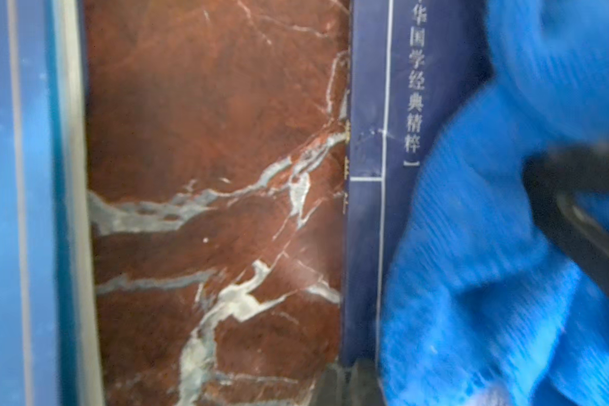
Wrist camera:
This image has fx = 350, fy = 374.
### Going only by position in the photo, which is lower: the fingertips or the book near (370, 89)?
The fingertips.

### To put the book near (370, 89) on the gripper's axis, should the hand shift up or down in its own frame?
Up.

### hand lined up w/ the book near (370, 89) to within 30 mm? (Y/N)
N

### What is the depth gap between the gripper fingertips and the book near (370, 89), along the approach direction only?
3.4 cm forward.

